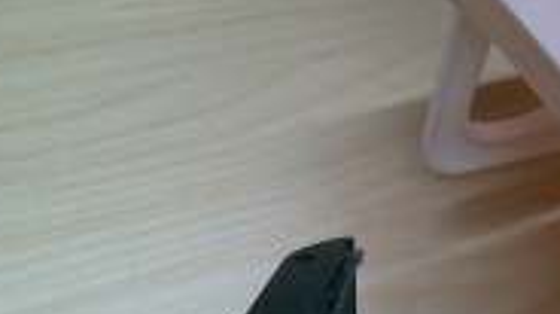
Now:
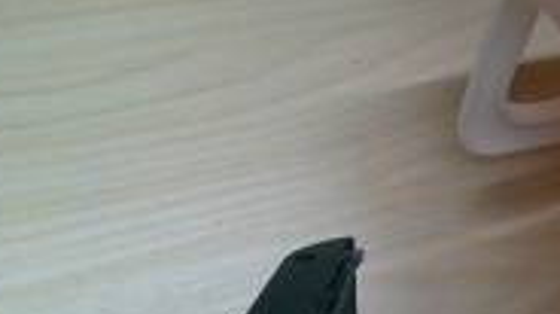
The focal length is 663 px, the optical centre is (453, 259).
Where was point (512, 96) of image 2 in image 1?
[474, 115]
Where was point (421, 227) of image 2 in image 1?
[393, 245]
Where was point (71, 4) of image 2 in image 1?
[51, 40]
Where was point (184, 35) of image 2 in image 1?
[161, 66]
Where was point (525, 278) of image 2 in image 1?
[494, 292]
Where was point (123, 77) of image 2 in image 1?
[102, 110]
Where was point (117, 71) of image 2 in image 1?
[96, 104]
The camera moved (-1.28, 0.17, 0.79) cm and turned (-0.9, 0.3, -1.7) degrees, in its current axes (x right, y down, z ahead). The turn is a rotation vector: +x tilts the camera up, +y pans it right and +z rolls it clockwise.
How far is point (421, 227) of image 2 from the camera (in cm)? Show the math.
In image 1: (393, 245)
Lens distortion: small
Without the rotation = (393, 245) rotated by (0.9, -0.3, 1.7) degrees = (390, 233)
Shift in x = 390 - 421 = -31 px
Pixels from centre = 390 - 453 = -63 px
Depth = (focal length * move right - pixels from centre * move ahead) / shift = (663 * (-1.28) - (-63) * 0.79) / (-31) = (-848.64 - (-49.77)) / (-31) = -798.87 / (-31) = 25.8 cm
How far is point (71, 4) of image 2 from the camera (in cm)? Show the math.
In image 1: (51, 40)
Lens distortion: small
Without the rotation = (51, 40) rotated by (0.9, -0.3, 1.7) degrees = (51, 16)
Shift in x = 51 - 71 = -20 px
Pixels from centre = 51 - 453 = -402 px
Depth = (focal length * move right - pixels from centre * move ahead) / shift = (663 * (-1.28) - (-402) * 0.79) / (-20) = (-848.64 - (-317.58)) / (-20) = -531.06 / (-20) = 26.6 cm
